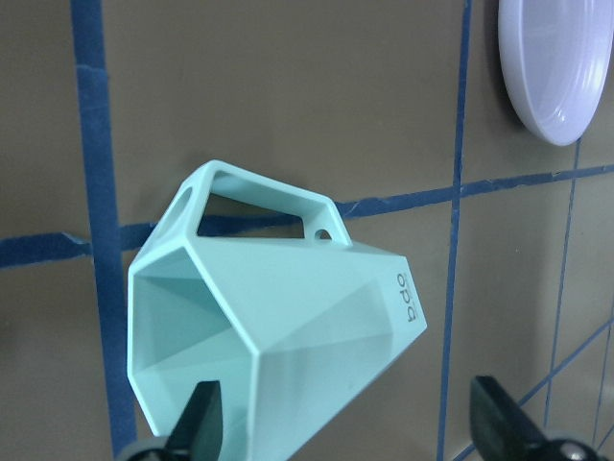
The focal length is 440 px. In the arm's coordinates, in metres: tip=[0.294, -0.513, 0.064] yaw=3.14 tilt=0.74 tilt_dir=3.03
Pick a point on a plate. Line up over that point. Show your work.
Plate: at (554, 42)
Spot straight below the gripper: (344, 391)
Gap right in the picture ~ 0.331 m
Gap up in the picture ~ 0.174 m
Picture right, in the arm's axes = (cos(yaw), sin(yaw)) = (cos(3.14), sin(3.14)) = (-1.000, 0.002)
Picture up, in the arm's axes = (-sin(yaw), cos(yaw)) = (-0.002, -1.000)
Move = gap right * picture right + gap up * picture up = 0.331 * (-1.000, 0.002) + 0.174 * (-0.002, -1.000) = (-0.331, -0.173) m
Goal = tip + move = (0.294, -0.513) + (-0.331, -0.173) = (-0.037, -0.686) m
Length of the move = sqrt((-0.331)**2 + (-0.173)**2) = 0.373 m
Already lined up (within 0.02 m)? 0.373 >= 0.02, so no
